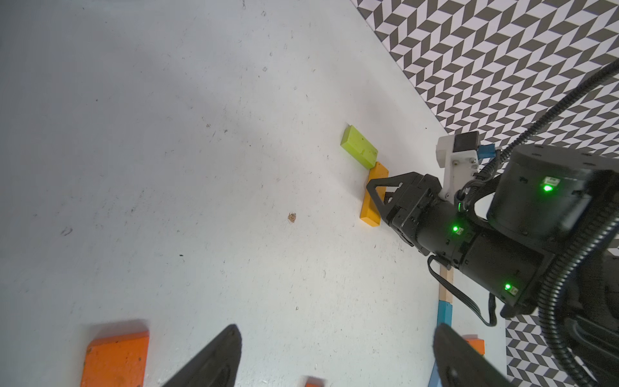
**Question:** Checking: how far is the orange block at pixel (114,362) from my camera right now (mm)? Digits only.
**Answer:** 139

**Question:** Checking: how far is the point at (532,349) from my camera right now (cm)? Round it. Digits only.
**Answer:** 63

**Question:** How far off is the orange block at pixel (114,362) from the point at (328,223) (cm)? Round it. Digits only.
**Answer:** 21

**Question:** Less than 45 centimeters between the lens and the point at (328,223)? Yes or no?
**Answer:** Yes

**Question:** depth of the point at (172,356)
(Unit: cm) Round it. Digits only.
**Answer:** 17

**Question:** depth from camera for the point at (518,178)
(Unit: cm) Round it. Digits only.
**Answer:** 16

